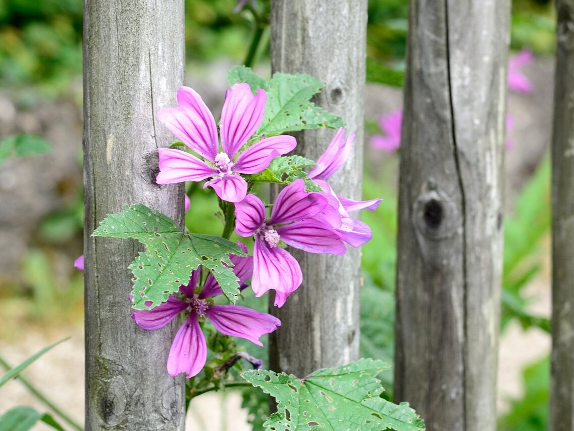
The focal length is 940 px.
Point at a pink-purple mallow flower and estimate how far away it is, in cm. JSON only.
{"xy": [205, 308], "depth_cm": 36.5}
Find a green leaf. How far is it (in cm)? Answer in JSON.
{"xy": [168, 255], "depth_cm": 33.2}
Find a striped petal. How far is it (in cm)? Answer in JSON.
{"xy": [192, 123], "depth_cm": 34.6}
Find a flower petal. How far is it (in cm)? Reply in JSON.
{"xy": [240, 116], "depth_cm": 35.1}
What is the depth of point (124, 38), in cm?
36.0
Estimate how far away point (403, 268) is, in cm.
52.5
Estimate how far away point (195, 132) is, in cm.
34.7
